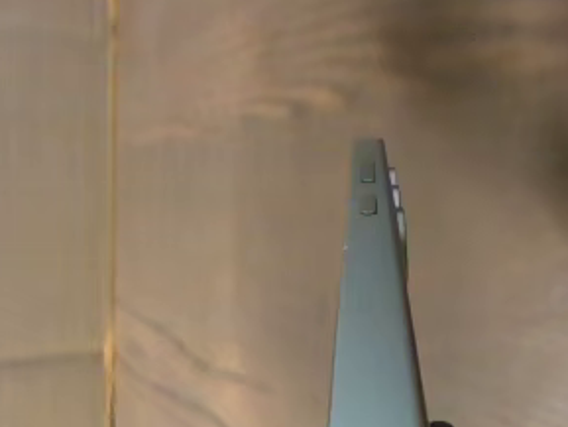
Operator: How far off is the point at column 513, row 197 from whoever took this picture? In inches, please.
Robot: 9.5 in
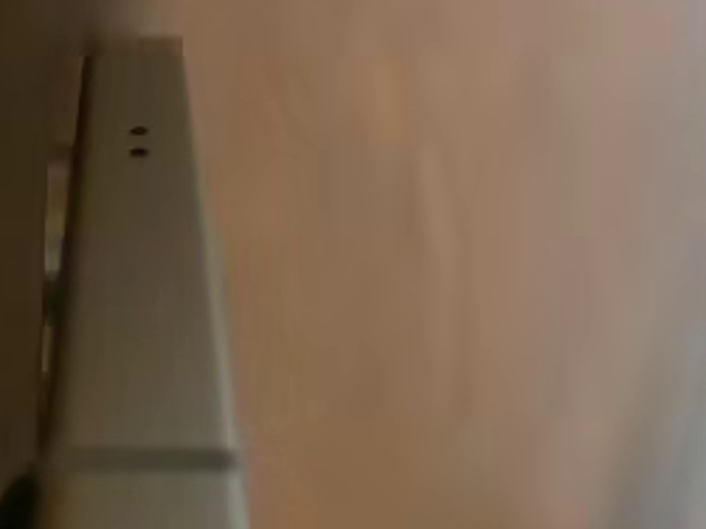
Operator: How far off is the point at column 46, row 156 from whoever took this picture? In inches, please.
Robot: 5.6 in
